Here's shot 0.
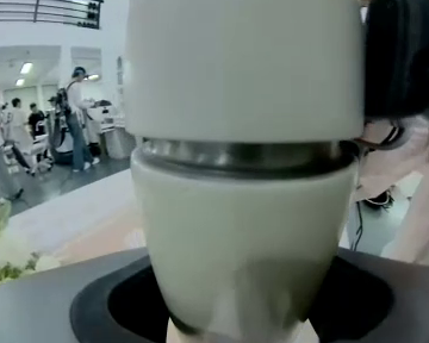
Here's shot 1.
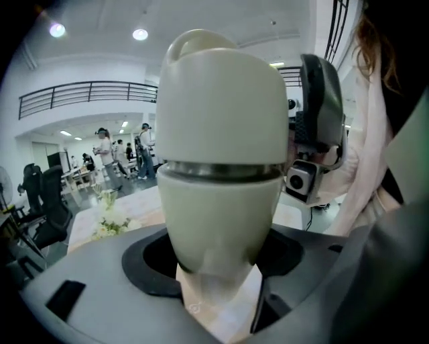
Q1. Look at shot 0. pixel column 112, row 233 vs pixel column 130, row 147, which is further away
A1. pixel column 130, row 147

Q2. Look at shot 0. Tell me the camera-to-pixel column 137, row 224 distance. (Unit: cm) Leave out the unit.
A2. 37.2

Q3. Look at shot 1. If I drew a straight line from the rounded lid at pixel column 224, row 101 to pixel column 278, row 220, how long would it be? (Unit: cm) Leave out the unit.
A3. 38.5

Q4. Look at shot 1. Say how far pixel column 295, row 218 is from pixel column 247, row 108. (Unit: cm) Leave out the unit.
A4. 41.9

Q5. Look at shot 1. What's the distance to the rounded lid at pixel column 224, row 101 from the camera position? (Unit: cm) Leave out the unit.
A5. 3.5

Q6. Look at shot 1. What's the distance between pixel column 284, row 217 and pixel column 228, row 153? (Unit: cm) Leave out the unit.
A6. 39.6

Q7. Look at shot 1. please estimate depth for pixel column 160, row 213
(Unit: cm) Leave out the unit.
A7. 33.7

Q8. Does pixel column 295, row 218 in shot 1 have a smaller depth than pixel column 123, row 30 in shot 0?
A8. yes

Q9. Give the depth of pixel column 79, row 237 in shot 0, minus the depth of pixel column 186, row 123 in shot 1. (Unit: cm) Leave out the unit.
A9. 28.1

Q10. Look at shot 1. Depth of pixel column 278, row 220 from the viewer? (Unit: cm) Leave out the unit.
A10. 29.4

